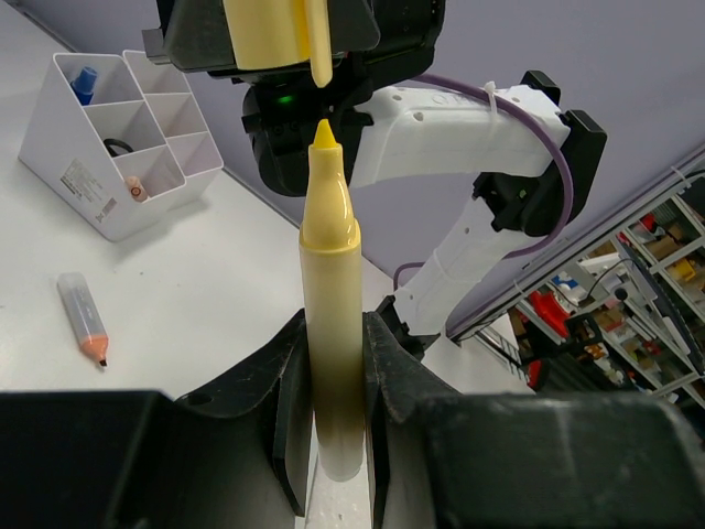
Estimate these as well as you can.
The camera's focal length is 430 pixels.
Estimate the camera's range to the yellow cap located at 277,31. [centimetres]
8.2 cm

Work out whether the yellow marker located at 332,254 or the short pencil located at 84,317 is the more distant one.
the short pencil

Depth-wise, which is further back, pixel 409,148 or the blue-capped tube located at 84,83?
the blue-capped tube located at 84,83

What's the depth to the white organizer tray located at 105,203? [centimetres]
46.6 cm

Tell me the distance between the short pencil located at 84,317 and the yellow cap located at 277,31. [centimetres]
41.7 cm

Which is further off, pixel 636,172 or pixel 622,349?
pixel 622,349

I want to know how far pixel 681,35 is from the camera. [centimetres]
62.4 cm

